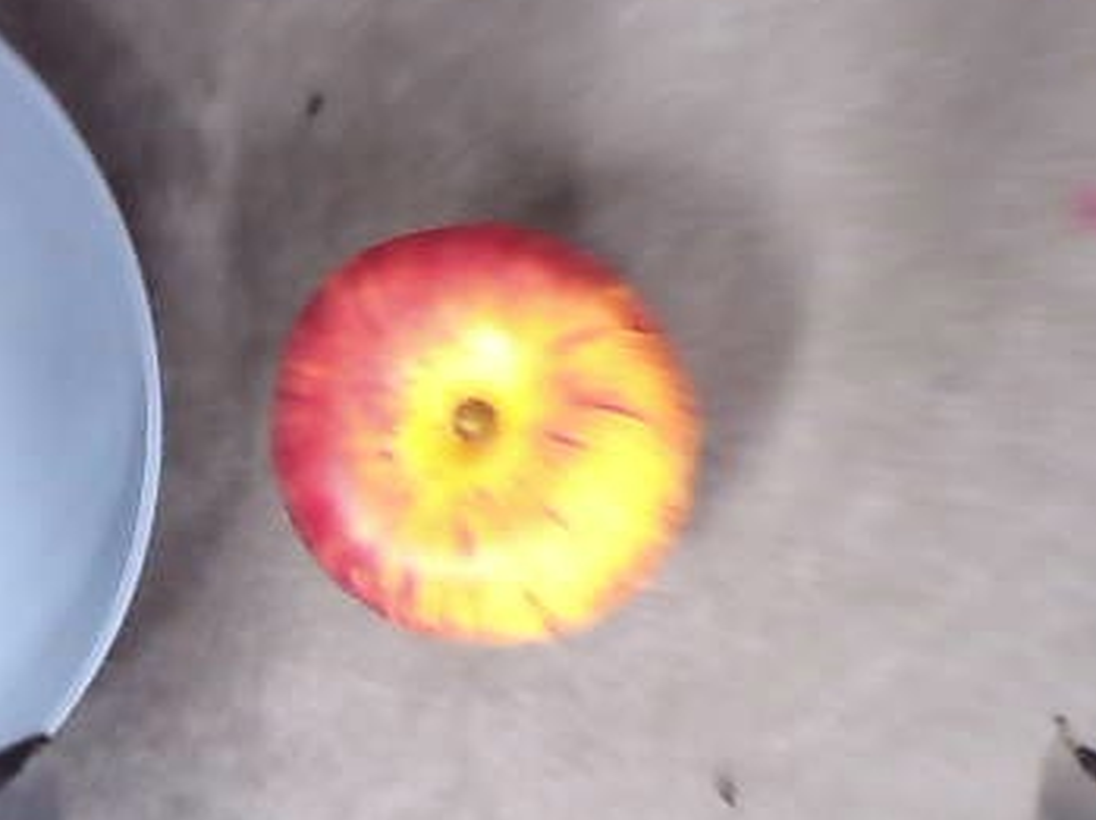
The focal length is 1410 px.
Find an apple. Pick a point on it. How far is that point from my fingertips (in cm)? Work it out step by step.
Where the fingertips would meet: at (566, 774), depth: about 13.4 cm
Apple: at (485, 419), depth: about 23.4 cm
Ahead = object depth - fingertip depth = 23.4 - 13.4 = 10.0 cm
Right of the fingertips: about -1.4 cm
Down from the fingertips: about -4.0 cm
Distance = sqrt(ahead^2 + right^2 + down^2) = sqrt(10.0^2 + (-1.4)^2 + (-4.0)^2) = 10.9 cm
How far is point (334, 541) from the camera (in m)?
0.239
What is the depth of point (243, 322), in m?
0.311
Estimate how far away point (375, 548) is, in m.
0.237
